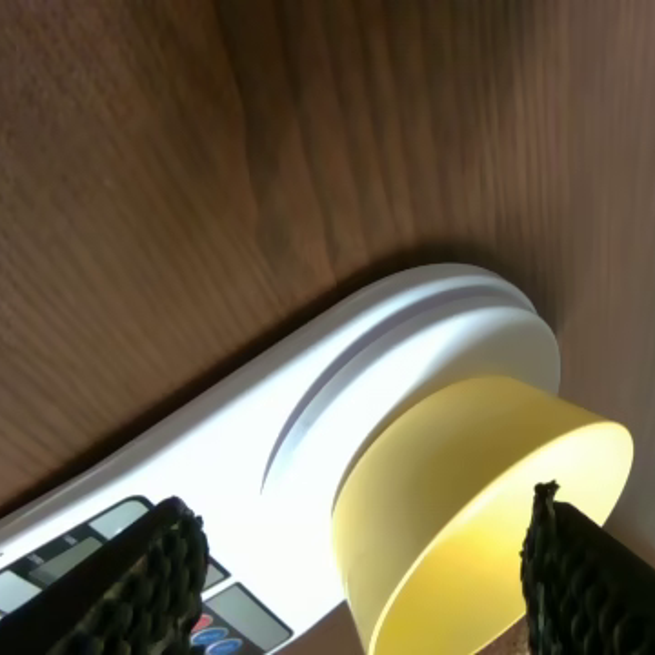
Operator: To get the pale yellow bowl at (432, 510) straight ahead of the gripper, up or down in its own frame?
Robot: down
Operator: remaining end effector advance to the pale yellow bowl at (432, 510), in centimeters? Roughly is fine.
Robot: 6 centimeters
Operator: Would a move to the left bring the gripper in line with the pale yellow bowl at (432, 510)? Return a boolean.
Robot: false
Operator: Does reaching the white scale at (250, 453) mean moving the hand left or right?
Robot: left
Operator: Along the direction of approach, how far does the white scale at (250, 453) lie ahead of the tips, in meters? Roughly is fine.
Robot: 0.08 meters
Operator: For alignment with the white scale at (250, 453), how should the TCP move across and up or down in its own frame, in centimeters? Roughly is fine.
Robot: left 4 centimeters, then down 5 centimeters
